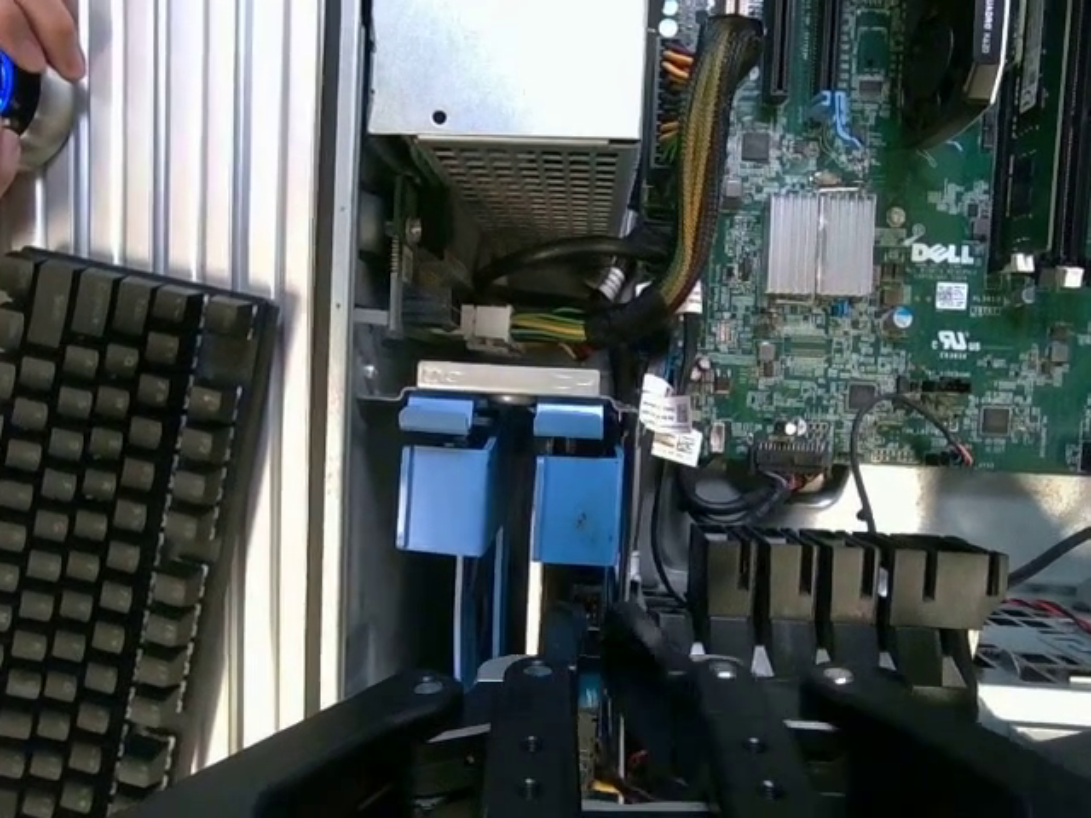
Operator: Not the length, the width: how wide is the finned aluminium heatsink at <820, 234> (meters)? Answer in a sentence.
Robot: The breadth of the finned aluminium heatsink at <820, 234> is about 0.044 meters.
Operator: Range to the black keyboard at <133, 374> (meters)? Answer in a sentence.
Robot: From where the picture was taken, the black keyboard at <133, 374> is about 0.299 meters away.
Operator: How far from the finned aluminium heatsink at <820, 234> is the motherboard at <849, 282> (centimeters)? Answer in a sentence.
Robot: The straight-line distance between the motherboard at <849, 282> and the finned aluminium heatsink at <820, 234> is 2.4 centimeters.
